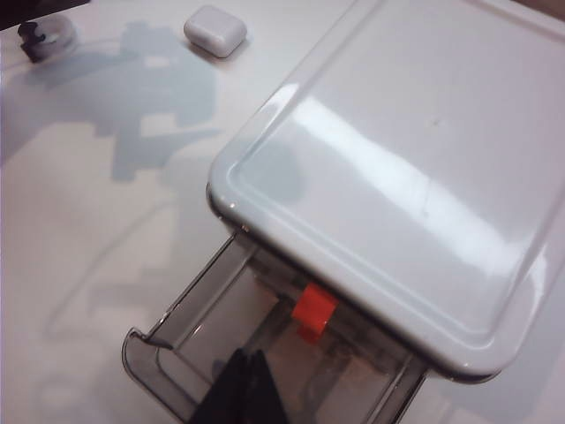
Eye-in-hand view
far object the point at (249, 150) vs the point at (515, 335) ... The point at (249, 150).
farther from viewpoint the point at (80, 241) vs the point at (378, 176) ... The point at (80, 241).
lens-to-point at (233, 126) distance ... 373mm.
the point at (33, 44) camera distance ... 403mm.
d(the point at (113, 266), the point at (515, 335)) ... 286mm.
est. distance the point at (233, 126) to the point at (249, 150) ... 205mm.
